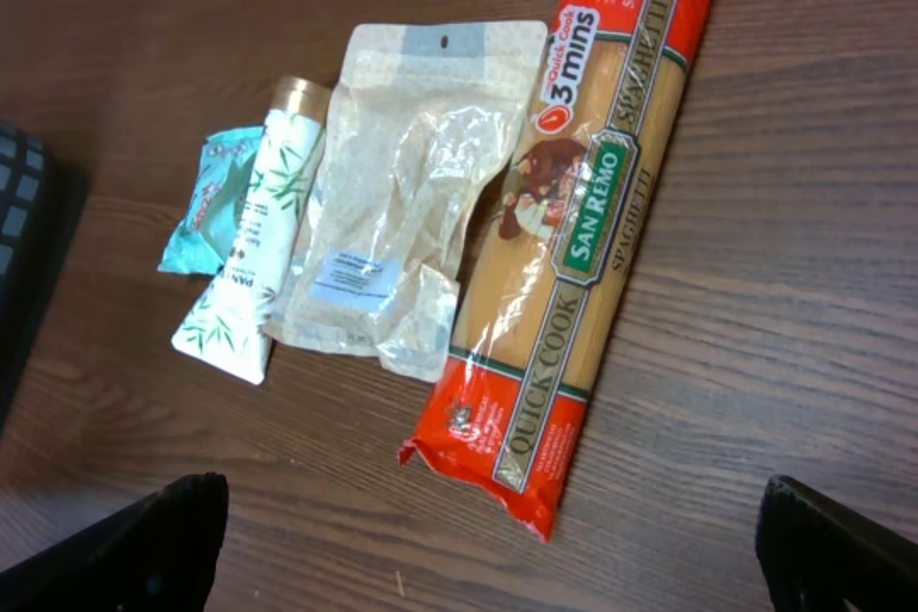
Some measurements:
If my eyes are on the long packet seen at x=502, y=417 and I'm where the camera is, should I glance left or right to spot the teal packet seen at x=199, y=243?
Answer:
left
A curtain drawn sideways across the camera's view hides the long packet seen at x=502, y=417 sooner than the teal packet seen at x=199, y=243. Was it drawn from the right or left?
Answer:
right
If the teal packet seen at x=199, y=243 were picked up and set down right beside the long packet seen at x=502, y=417, would it have moved mostly away from the camera or toward the camera?
Answer:
toward the camera
